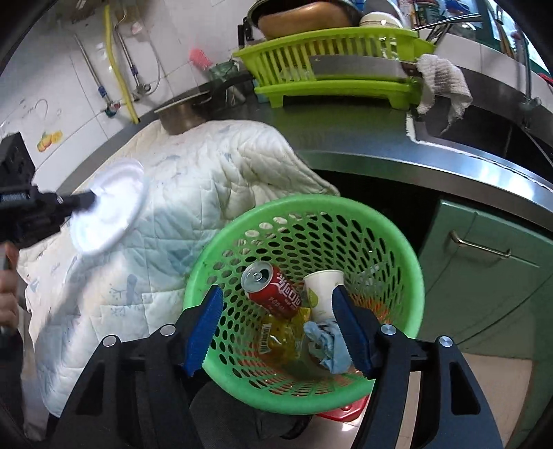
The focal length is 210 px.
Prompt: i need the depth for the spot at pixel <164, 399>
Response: approx. 4.1 cm

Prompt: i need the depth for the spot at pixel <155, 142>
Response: approx. 59.0 cm

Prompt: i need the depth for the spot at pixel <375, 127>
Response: approx. 28.1 cm

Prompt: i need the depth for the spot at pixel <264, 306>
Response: approx. 31.1 cm

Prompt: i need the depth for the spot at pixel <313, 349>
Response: approx. 27.2 cm

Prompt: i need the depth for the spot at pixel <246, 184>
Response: approx. 35.2 cm

